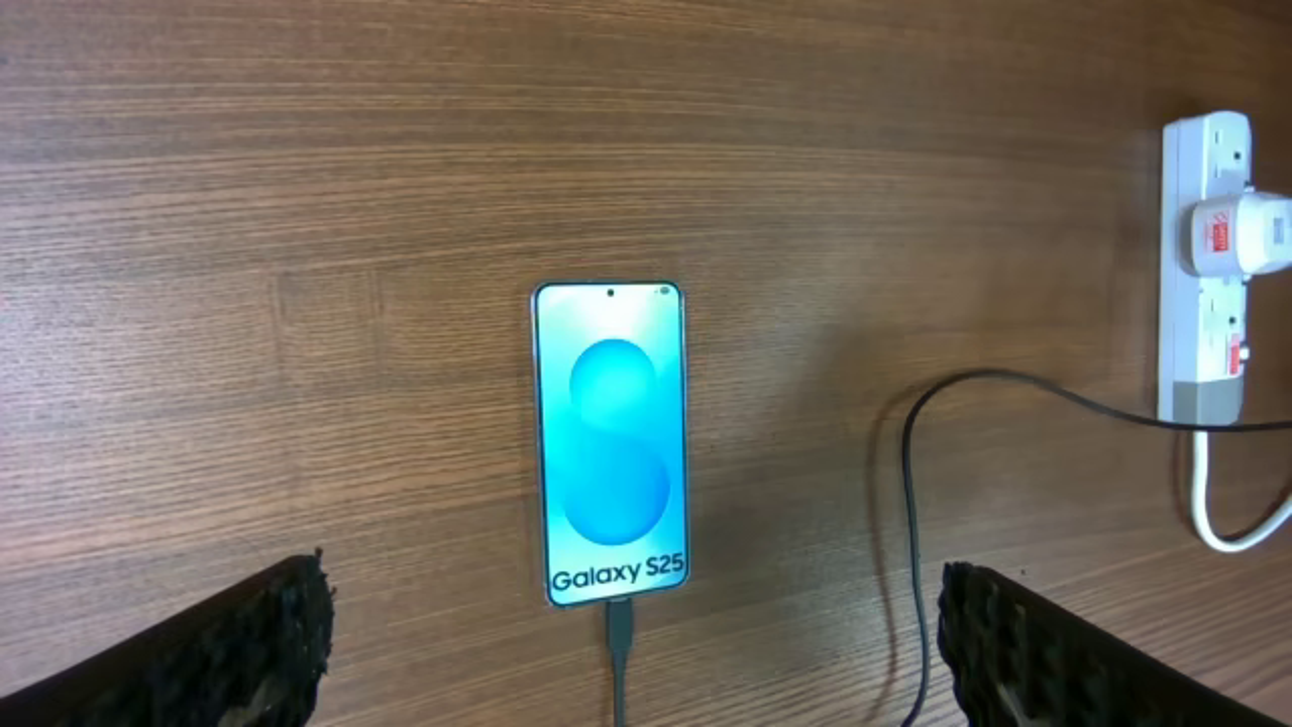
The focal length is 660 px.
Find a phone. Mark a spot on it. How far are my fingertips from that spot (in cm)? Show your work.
Where the fingertips would meet: at (640, 597), depth ≈ 9.5 cm
Phone: at (608, 324), depth ≈ 29.5 cm
Ahead = object depth − fingertip depth = 29.5 − 9.5 = 20.0 cm
Right of the fingertips ≈ -1.6 cm
Down from the fingertips ≈ -5.2 cm
Straight-line distance = √(ahead² + right² + down²) = √(20.0² + (-1.6)² + (-5.2)²) = 20.7 cm
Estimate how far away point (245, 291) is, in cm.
25.1
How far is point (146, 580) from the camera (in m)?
0.244
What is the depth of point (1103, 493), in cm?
43.5
